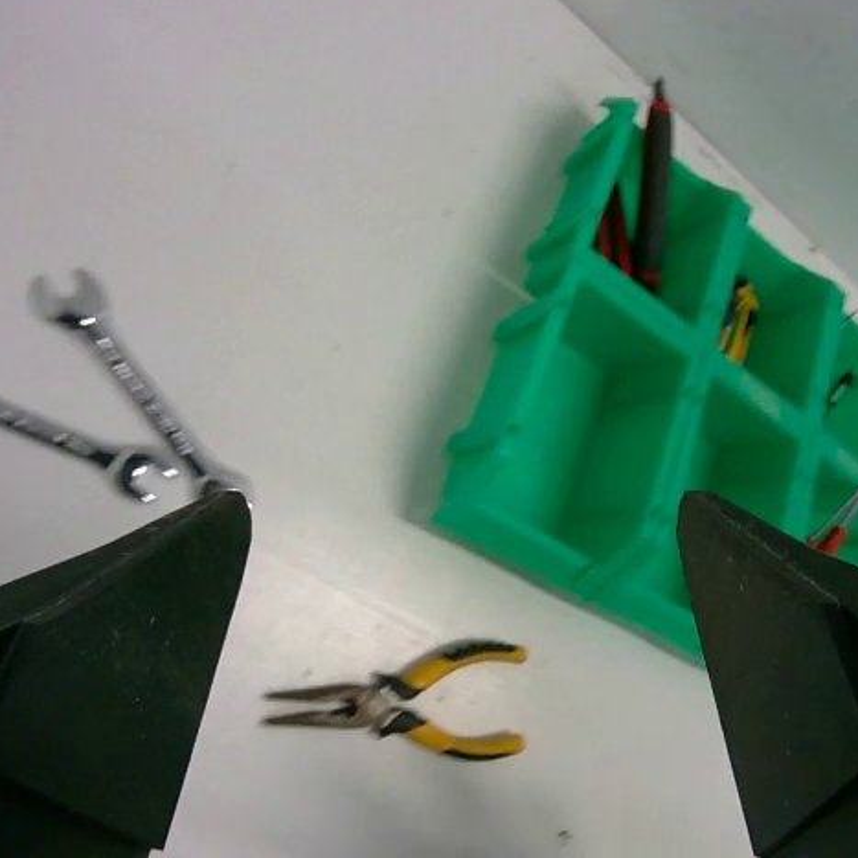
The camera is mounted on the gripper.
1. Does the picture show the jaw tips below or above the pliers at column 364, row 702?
In the picture, the jaw tips are above the pliers at column 364, row 702.
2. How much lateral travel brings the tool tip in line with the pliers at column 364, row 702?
Roughly 6.4 centimeters left.
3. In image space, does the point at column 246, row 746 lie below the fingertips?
Yes.
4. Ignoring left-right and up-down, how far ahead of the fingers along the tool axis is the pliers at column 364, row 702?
5.2 centimeters.
